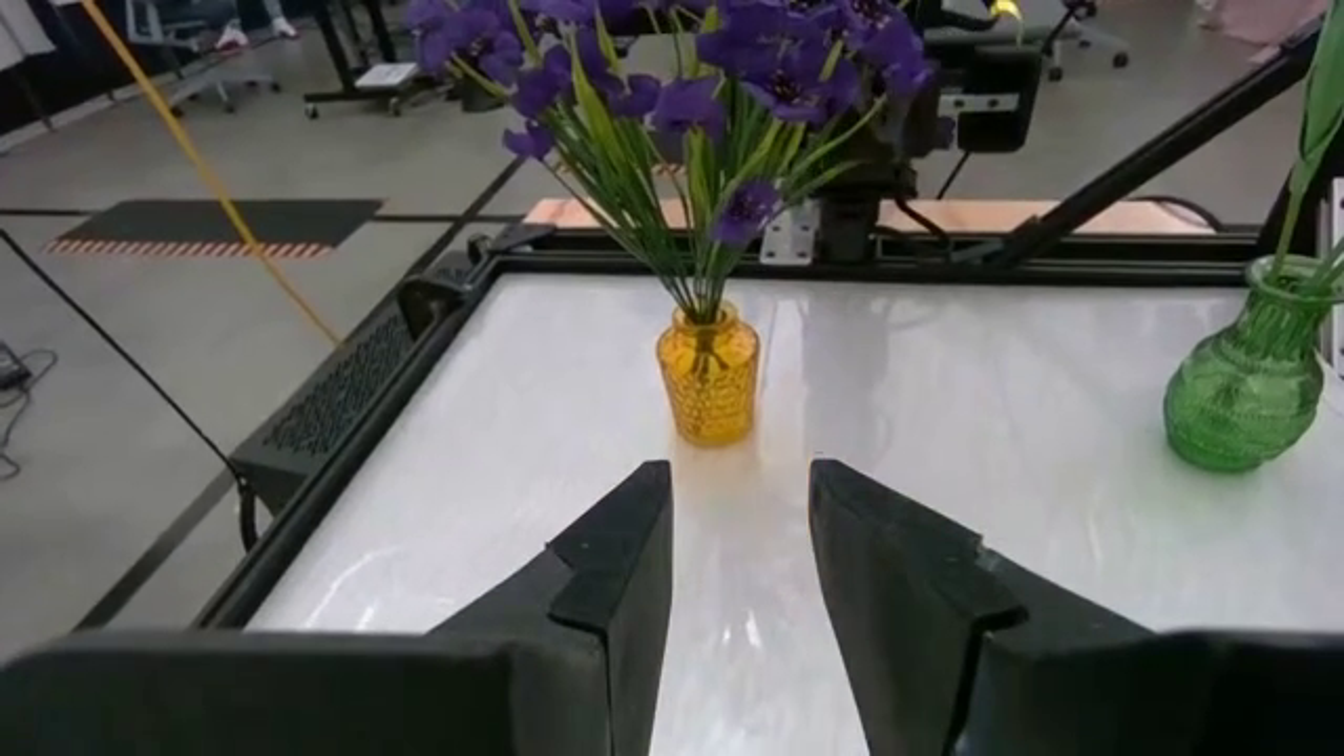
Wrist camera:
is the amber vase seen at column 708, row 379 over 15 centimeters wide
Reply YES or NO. NO.
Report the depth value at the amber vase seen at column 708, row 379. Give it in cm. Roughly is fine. 46
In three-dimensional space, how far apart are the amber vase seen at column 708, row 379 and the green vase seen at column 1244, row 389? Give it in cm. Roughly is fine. 32
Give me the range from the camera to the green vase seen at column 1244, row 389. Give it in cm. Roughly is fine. 40
